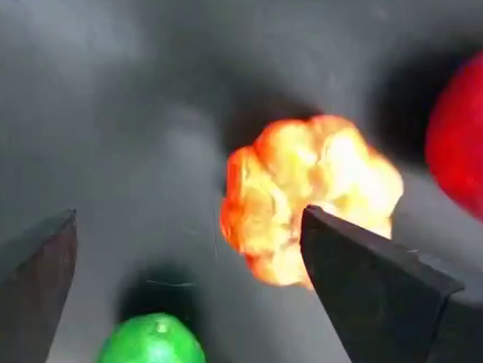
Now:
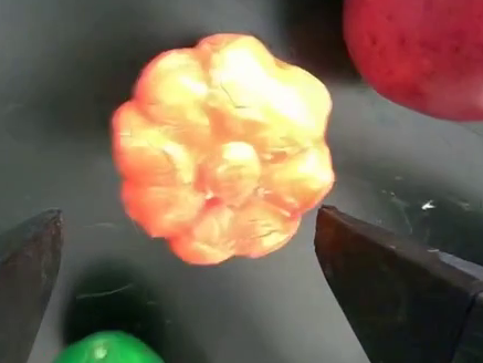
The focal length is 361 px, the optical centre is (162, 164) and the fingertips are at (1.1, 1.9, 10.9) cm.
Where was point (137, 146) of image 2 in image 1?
[251, 185]
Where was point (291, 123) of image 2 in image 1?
[370, 201]
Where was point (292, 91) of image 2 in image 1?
[376, 177]
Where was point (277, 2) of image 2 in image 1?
[372, 101]
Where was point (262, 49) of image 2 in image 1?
[359, 139]
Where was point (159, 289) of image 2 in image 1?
[212, 293]
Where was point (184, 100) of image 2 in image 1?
[295, 163]
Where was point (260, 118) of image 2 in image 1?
[348, 193]
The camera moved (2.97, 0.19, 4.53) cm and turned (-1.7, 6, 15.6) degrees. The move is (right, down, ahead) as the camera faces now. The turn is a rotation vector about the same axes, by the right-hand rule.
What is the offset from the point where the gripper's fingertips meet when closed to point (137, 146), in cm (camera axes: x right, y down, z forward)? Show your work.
Match in image 1: (251, 185)
Lens distortion: small
Without the rotation = (251, 185) rotated by (1.7, -6, -15.6) degrees = (213, 155)
Shift in x = 213 - 137 = 76 px
Pixels from centre = 213 - 162 = 51 px
Depth = (focal length · move right - pixels from centre · move ahead) / shift = (361 · 2.97 - 51 · 4.53) / 76 = (1072.17 - 231.03) / 76 = 841.14 / 76 = 11.1 cm
Right of the camera = (x - centre x) · depth / focal length = (137 - 162) · 11.1 / 361 = -0.8 cm
Down from the camera = (y - centre y) · depth / focal length = (146 - 164) · 11.1 / 361 = -0.6 cm
Offset = (right, down, depth) - fingertips = (-0.8, -0.6, 11.1) - (1.1, 1.9, 10.9) = (-1.9, -2.5, 0.2) cm
Between the fingers? no
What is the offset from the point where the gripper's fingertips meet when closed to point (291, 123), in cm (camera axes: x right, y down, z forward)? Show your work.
Match in image 1: (370, 201)
Lens distortion: small
Without the rotation = (370, 201) rotated by (1.7, -6, -15.6) degrees = (323, 139)
Shift in x = 323 - 291 = 32 px
Pixels from centre = 323 - 162 = 161 px
Depth = (focal length · move right - pixels from centre · move ahead) / shift = (361 · 2.97 - 161 · 4.53) / 32 = (1072.17 - 729.33) / 32 = 342.84 / 32 = 10.7 cm
Right of the camera = (x - centre x) · depth / focal length = (291 - 162) · 10.7 / 361 = 3.8 cm
Down from the camera = (y - centre y) · depth / focal length = (123 - 164) · 10.7 / 361 = -1.2 cm
Offset = (right, down, depth) - fingertips = (3.8, -1.2, 10.7) - (1.1, 1.9, 10.9) = (2.7, -3.1, -0.2) cm
Between the fingers? no
